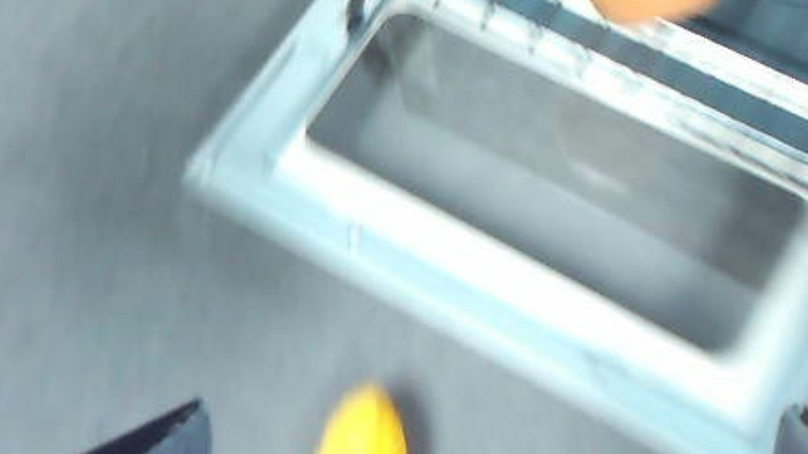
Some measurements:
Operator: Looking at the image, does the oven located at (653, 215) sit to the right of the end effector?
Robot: Yes
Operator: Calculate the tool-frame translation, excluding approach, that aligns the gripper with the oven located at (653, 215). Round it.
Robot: You'd move 7 cm to the right and 5 cm down.
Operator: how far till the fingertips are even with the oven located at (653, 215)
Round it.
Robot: 27 cm or so.
